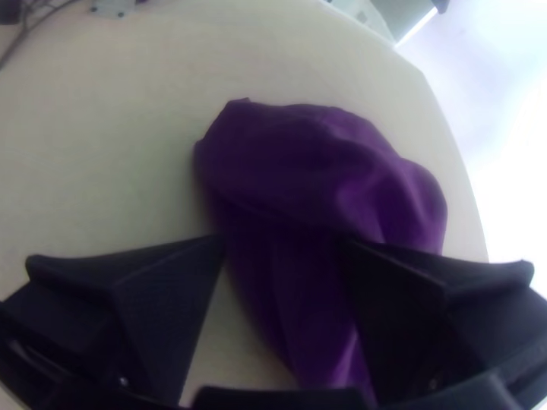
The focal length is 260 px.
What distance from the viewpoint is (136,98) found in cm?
18.5

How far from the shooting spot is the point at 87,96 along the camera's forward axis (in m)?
0.164

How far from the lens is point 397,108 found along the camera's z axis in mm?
386

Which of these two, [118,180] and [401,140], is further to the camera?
[401,140]

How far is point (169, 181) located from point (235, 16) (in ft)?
0.874

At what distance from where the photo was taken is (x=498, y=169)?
460 millimetres

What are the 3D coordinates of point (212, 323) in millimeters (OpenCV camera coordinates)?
(-40, 79, 157)

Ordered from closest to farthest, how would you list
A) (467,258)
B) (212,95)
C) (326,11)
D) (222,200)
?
(222,200)
(212,95)
(467,258)
(326,11)

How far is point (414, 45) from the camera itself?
0.759 meters

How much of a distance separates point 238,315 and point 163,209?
0.088m

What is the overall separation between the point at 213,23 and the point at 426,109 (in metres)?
0.453

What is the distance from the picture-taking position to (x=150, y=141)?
0.592 feet

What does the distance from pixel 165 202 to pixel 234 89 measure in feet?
0.438

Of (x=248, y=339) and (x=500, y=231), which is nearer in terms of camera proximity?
(x=248, y=339)

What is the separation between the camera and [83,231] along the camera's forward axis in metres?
0.137

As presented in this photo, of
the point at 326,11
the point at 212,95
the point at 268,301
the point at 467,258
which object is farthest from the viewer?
the point at 326,11

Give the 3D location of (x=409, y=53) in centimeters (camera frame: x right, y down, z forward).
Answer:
(52.8, -57.1, 78.0)

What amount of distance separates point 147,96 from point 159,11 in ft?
0.502

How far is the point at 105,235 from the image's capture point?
14.4 centimetres

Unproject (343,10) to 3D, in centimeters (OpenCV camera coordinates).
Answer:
(24.5, -68.4, 71.1)

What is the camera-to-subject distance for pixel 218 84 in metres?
0.229

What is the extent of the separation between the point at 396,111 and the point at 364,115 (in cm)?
10.4

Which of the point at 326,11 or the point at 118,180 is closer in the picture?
the point at 118,180
